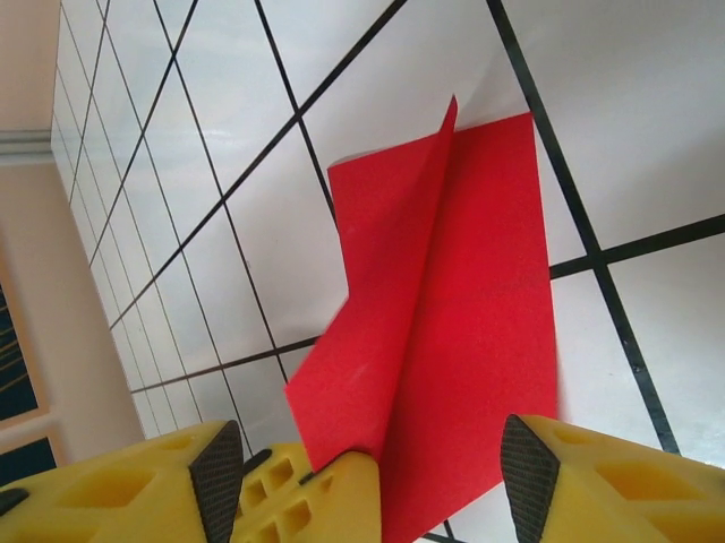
**Question:** What's the depth to the surface at (116,231) in millimetres? Return JSON.
**Answer:** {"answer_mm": 504}

**Question:** What distance separates the surface at (316,492) from the camera in millimetres? Return JSON.
**Answer:** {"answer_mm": 156}

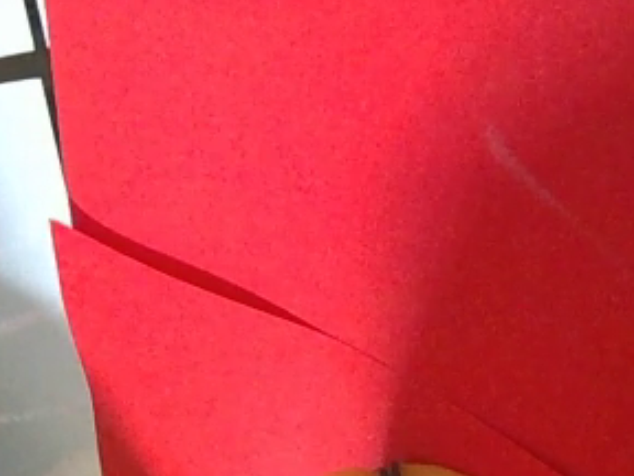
**Question:** What's the depth to the surface at (117,322) in millimetres? Return JSON.
**Answer:** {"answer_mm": 133}

**Question:** What distance separates the surface at (324,322) from the camera in millimetres? Return JSON.
**Answer:** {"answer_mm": 98}

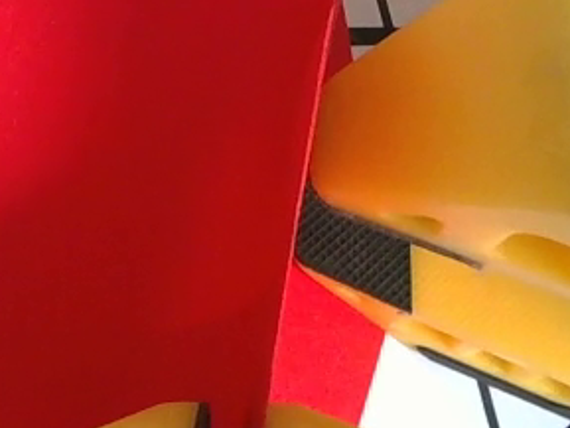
**Question:** What's the depth to the surface at (336,168) in millimetres? Return JSON.
**Answer:** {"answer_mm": 94}

**Question:** What distance separates the surface at (375,221) from the camera in millimetres? Return JSON.
**Answer:** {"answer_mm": 96}

